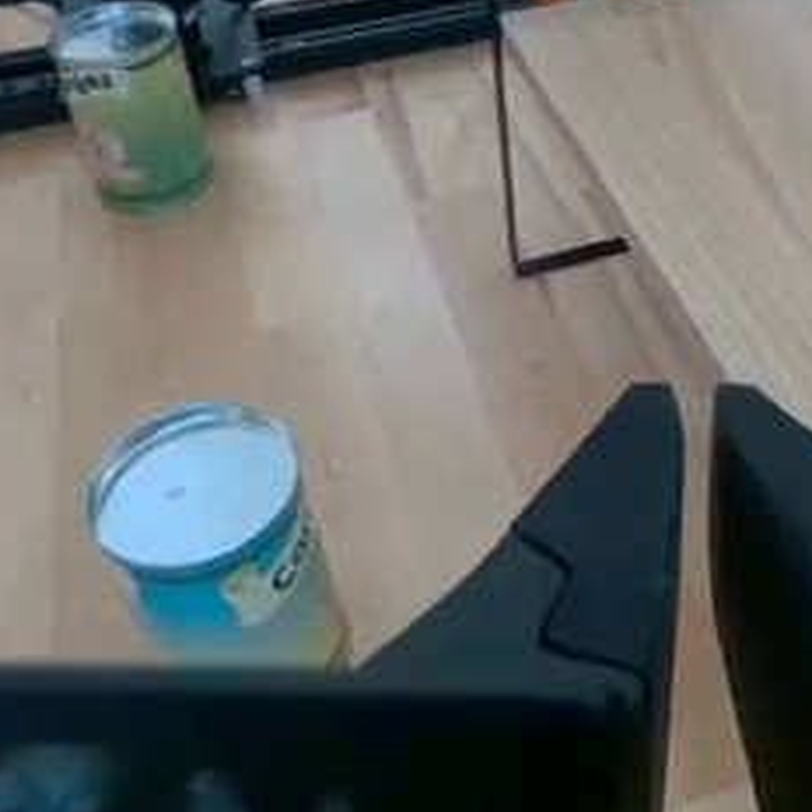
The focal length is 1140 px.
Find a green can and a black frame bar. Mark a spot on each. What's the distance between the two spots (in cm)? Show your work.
Green can: pixel (124, 61), depth ≈ 59.0 cm
Black frame bar: pixel (565, 253), depth ≈ 60.3 cm
Offset across the image ≈ 25.1 cm
Depth offset = 60.3 - 59.0 = 1.3 cm
Total distance = √(offset across the image² + depth offset²) = √(25.1² + 1.3²) = 25.1 cm
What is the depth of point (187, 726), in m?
0.034
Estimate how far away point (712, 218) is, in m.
0.381
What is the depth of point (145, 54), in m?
0.595
